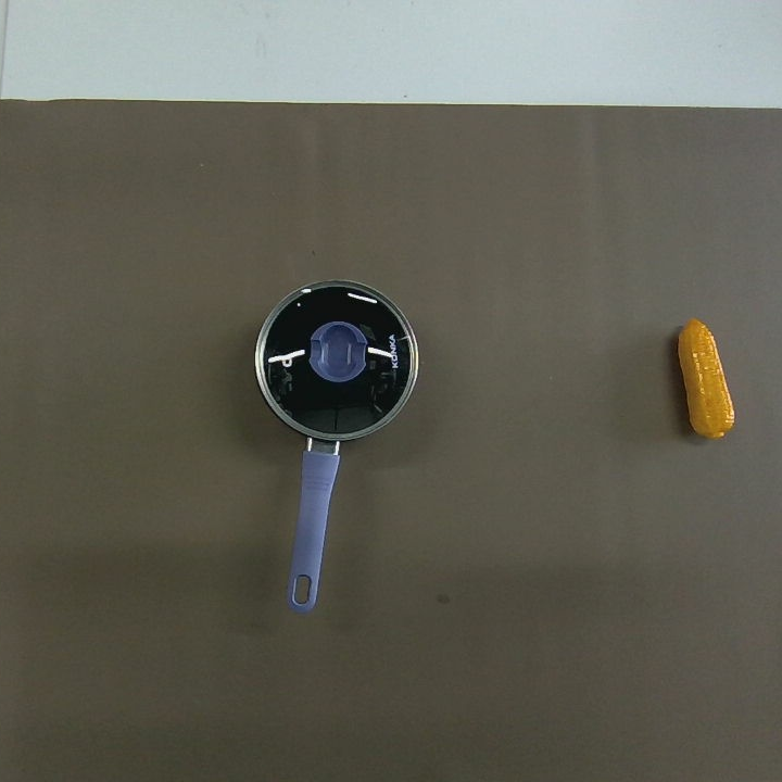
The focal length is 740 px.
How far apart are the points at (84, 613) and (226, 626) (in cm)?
16.3
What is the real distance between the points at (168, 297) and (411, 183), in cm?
33.0
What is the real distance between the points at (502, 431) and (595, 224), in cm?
28.4
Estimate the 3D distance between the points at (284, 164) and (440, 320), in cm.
27.5
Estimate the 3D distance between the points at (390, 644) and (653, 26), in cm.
84.2
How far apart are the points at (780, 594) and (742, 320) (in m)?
0.321
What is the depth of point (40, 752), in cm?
82.0
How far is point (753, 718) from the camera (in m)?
0.837
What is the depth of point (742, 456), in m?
0.882
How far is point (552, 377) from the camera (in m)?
0.889
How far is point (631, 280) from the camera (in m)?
0.898
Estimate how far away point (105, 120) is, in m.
0.926
